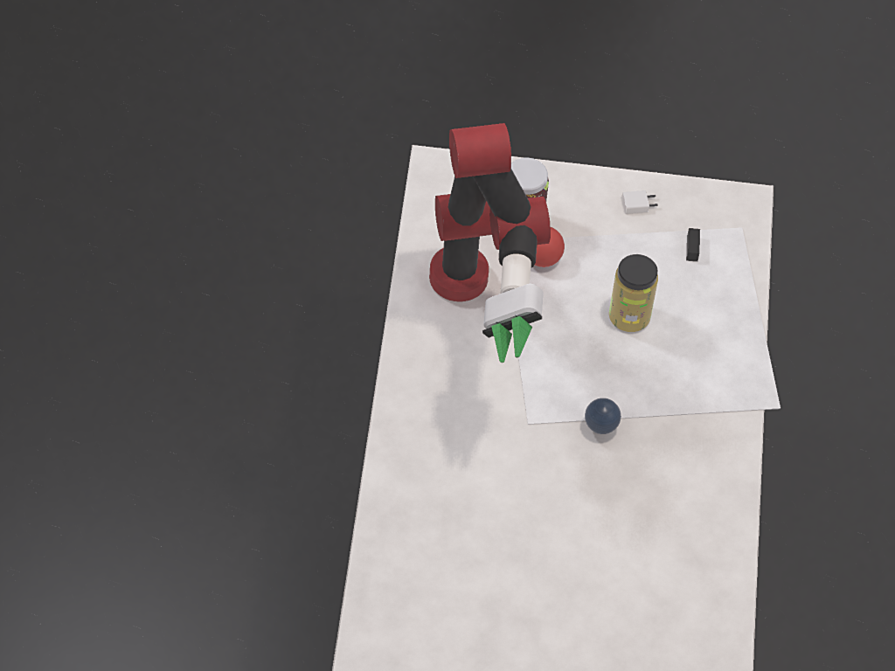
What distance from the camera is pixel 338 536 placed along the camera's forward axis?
4418 millimetres

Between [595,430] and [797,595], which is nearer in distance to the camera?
[595,430]

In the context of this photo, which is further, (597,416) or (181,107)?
(181,107)

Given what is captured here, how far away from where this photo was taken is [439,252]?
3.940m

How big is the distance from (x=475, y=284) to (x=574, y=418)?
0.921 ft

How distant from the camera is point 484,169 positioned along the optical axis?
3.559 m

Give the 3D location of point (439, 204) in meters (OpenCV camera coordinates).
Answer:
(-0.013, -0.205, 3.787)

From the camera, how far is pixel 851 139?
500.3cm

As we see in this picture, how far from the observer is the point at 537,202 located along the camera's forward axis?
366.9 centimetres

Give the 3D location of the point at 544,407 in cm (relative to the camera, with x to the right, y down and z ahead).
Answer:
(15.3, 11.3, 381.8)

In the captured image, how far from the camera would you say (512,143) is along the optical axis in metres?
4.958

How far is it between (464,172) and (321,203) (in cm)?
132.5

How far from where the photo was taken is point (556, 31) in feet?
16.853

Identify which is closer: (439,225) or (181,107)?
(439,225)

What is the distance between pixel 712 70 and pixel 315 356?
3.613ft

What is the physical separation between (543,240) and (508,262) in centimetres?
8.0

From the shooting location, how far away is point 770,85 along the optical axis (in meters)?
5.077
